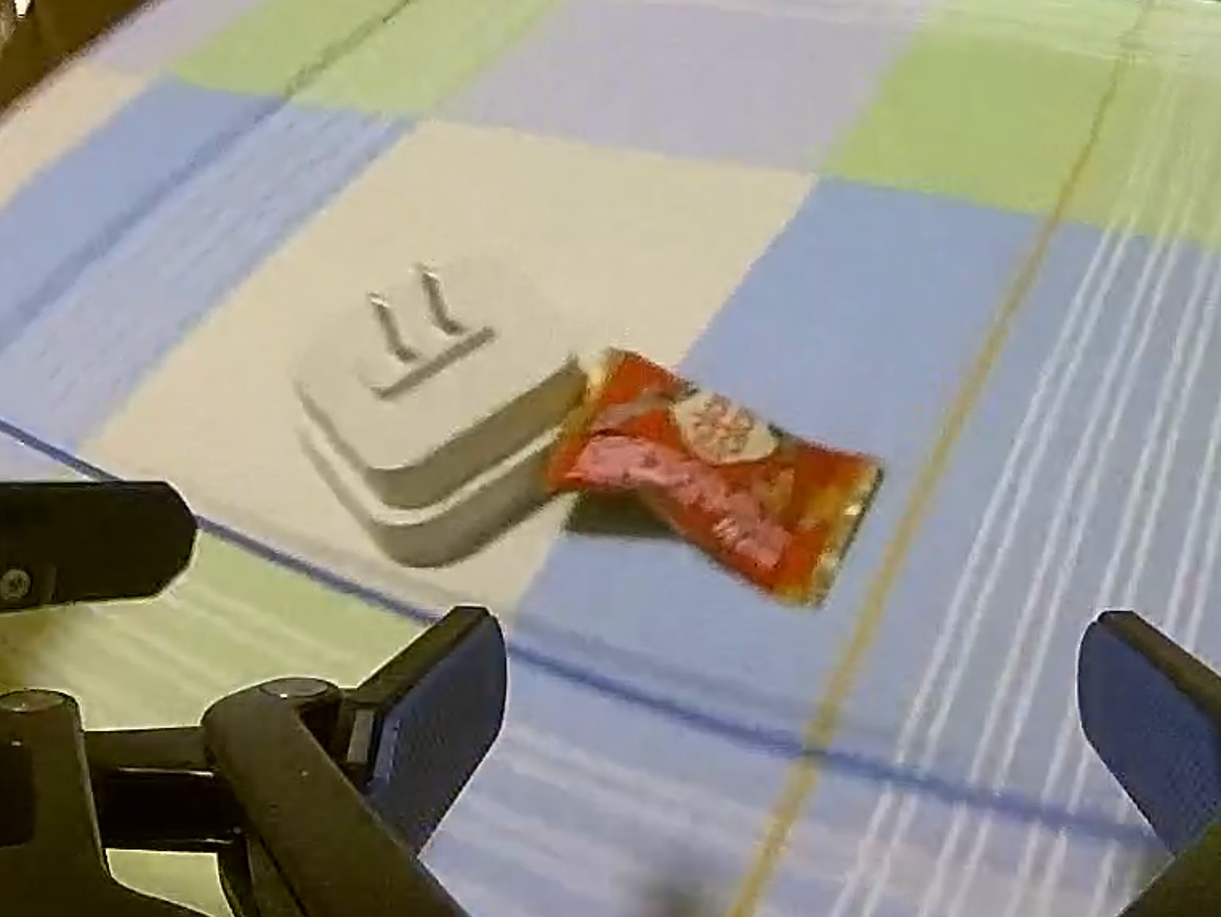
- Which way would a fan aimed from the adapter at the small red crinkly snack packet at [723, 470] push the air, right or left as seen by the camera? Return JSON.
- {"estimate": "right"}
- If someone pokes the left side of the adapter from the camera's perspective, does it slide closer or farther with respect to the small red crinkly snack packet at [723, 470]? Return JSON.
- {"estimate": "closer"}
